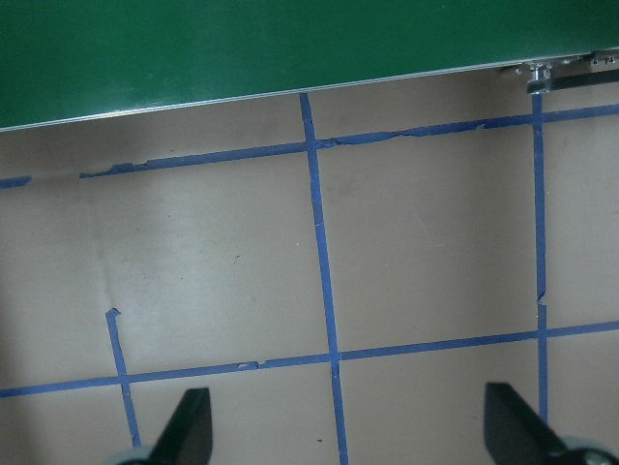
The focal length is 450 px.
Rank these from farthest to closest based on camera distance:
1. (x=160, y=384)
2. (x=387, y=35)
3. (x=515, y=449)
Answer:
(x=160, y=384), (x=387, y=35), (x=515, y=449)

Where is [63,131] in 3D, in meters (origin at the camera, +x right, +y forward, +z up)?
(-0.262, 0.468, 0.105)

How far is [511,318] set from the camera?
0.508 meters

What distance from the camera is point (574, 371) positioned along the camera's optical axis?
1.707 ft

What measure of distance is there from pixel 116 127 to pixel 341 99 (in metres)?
0.237

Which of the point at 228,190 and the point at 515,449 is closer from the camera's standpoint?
the point at 515,449

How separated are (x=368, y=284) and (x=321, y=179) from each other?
12.8 centimetres

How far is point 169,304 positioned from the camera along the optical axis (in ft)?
1.653

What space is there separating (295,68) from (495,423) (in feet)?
1.076

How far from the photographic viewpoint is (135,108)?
15.44 inches

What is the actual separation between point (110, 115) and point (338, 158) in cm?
22.1

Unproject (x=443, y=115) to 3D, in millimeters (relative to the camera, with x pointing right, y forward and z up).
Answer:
(136, 467, 121)

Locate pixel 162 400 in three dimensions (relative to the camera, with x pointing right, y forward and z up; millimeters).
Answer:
(-177, 526, -198)

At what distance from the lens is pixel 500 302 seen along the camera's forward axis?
0.505 metres

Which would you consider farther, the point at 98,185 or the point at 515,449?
the point at 98,185

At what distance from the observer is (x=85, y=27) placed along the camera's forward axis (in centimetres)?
38.2

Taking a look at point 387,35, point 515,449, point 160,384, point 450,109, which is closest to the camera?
point 515,449

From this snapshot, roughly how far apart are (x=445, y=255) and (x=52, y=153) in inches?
17.17

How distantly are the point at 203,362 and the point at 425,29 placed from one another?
16.36 inches

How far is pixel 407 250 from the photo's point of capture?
493mm

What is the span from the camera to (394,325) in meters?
0.509

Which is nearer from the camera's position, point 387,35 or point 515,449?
point 515,449

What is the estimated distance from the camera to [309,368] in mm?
518
